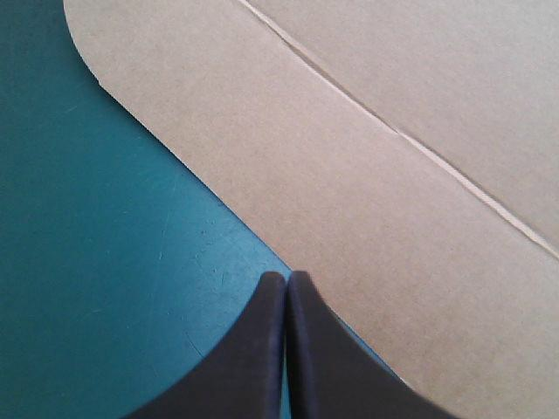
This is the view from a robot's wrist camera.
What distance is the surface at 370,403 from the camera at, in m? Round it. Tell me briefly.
Along the camera's viewing axis, the surface at 370,403 is 0.06m out.
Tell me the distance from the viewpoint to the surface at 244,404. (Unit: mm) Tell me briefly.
The z-distance from the camera to the surface at 244,404 is 62mm.
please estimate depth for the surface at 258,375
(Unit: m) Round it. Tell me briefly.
Seen from the camera, the surface at 258,375 lies at a depth of 0.07m.
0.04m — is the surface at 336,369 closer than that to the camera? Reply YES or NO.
NO.
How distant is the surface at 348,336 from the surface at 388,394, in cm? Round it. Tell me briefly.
The vector from the surface at 388,394 to the surface at 348,336 has a length of 2cm.
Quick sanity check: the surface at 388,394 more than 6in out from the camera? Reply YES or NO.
NO.
